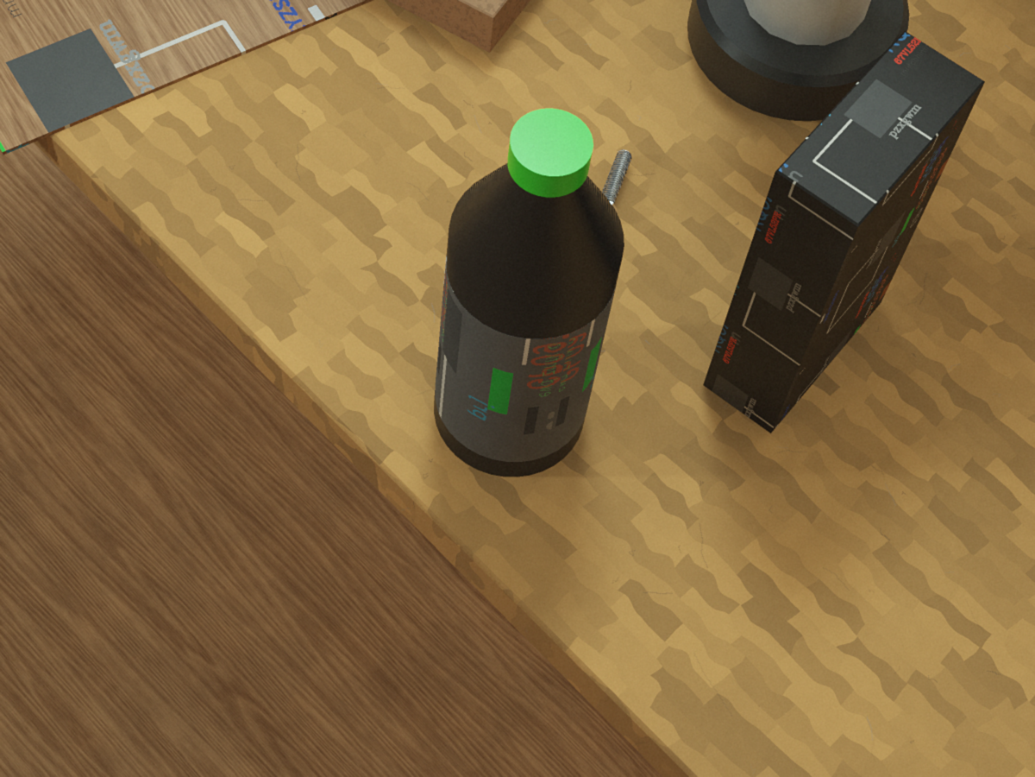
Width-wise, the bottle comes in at 6.7 cm.
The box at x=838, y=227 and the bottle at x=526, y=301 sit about 12.2 cm from each other.
